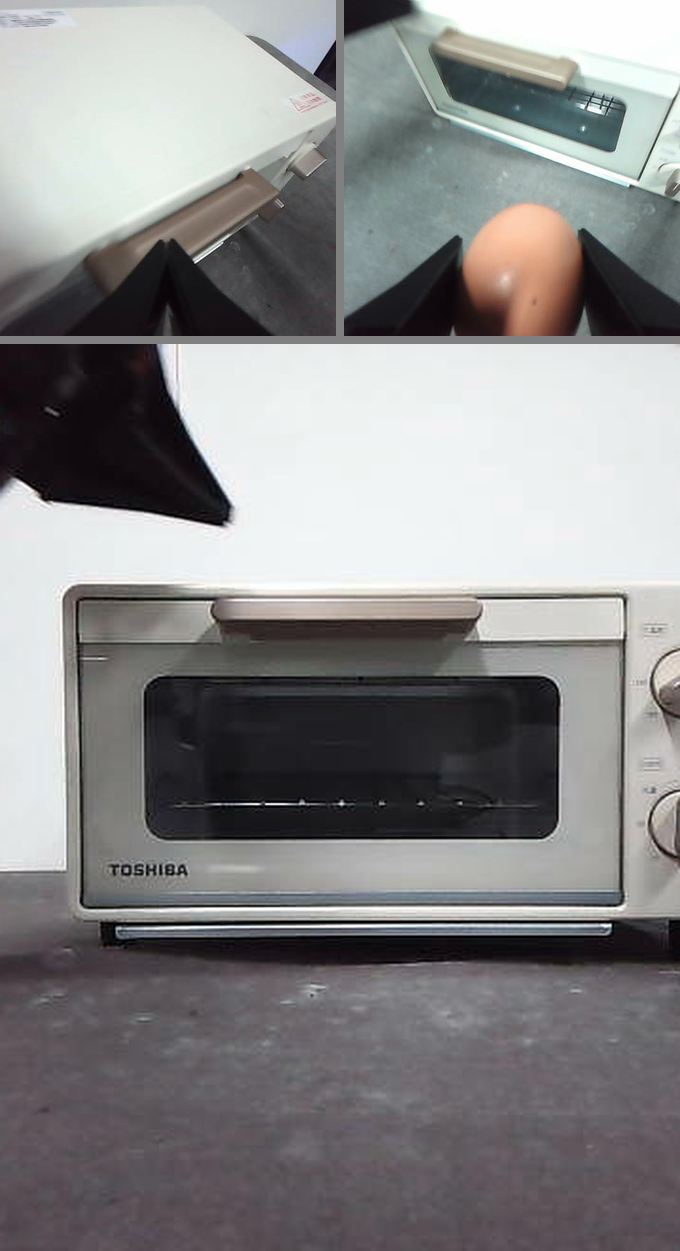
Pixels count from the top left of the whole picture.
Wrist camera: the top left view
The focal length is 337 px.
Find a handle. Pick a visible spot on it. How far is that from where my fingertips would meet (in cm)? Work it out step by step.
Where the fingertips would meet: pixel (170, 248), depth ≈ 12.3 cm
Handle: pixel (199, 223), depth ≈ 19.3 cm
Ahead = object depth − fingertip depth = 19.3 − 12.3 = 7.0 cm
Right of the fingertips ≈ 1.7 cm
Down from the fingertips ≈ 0.2 cm
Distance = √(ahead² + right² + down²) = √(7.0² + 1.7² + 0.2²) = 7.2 cm
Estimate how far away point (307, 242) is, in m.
0.479
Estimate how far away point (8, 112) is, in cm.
19.2
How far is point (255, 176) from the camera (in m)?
0.235
